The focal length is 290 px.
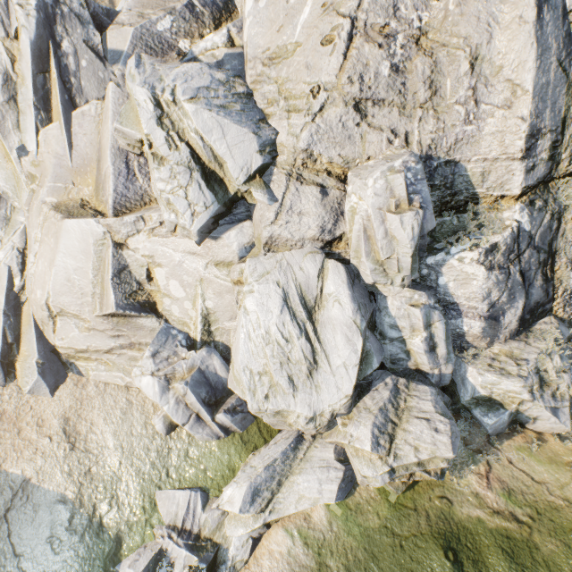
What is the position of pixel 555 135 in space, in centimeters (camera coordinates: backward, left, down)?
(-887, -835, -467)

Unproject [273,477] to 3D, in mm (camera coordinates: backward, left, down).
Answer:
(-10367, 437, 6949)

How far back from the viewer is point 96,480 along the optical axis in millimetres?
11414

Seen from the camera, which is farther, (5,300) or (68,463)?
(5,300)

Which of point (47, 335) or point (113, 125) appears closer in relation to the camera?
point (113, 125)

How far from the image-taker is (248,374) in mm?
10344

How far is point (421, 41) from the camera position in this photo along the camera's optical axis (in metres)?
8.69

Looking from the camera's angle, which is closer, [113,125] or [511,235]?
[511,235]

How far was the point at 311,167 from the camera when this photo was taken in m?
9.89

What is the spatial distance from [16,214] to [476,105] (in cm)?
1921

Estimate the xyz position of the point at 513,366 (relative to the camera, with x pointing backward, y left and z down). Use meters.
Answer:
(-9.56, -7.61, 2.70)

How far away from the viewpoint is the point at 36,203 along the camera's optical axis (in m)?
12.3

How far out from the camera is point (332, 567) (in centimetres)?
876

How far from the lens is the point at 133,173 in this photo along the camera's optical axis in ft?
37.0

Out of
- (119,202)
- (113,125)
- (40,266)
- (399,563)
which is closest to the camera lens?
(399,563)

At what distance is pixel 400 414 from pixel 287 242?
6.85m

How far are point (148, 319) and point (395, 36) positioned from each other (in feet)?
43.5

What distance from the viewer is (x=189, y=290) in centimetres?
1157

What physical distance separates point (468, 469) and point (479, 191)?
9224mm

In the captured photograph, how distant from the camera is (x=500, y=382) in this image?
9.48m

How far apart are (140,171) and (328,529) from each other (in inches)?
571

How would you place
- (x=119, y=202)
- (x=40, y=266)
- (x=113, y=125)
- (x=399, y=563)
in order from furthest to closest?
(x=40, y=266) > (x=119, y=202) > (x=113, y=125) > (x=399, y=563)

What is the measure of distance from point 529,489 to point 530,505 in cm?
44
